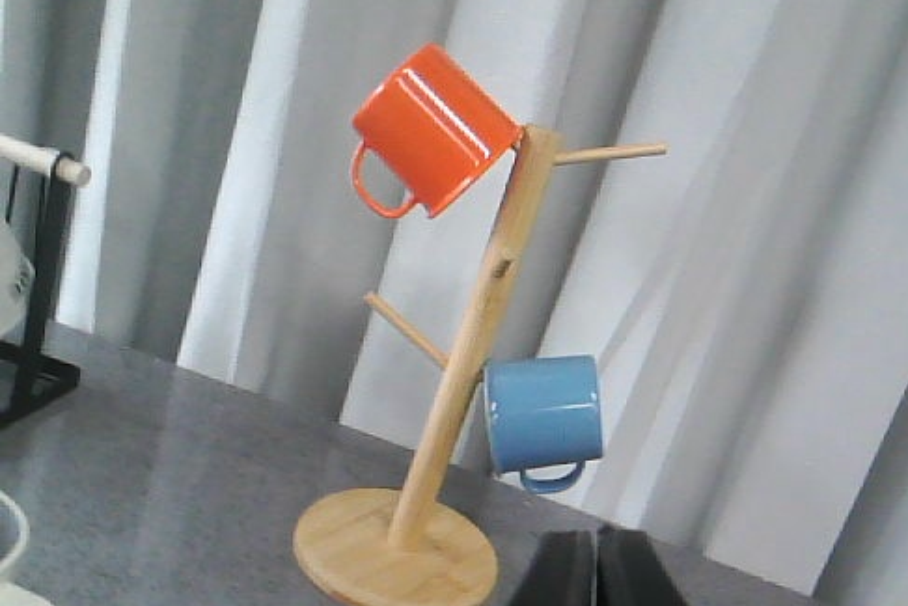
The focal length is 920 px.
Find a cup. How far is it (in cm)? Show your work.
Location: (429, 122)
Opposite edges: (372, 93), (466, 187)
Span in pixels = √((466 − 372)² + (187 − 93)²) = 133 px
Real span ≈ 6.6 cm
Distance from the camera = focal length × real span / span in pixels = 920 × 6.6 / 133 = 45.7 cm
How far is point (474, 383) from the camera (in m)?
0.563
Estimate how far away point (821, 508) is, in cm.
72.4
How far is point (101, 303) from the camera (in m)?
0.731
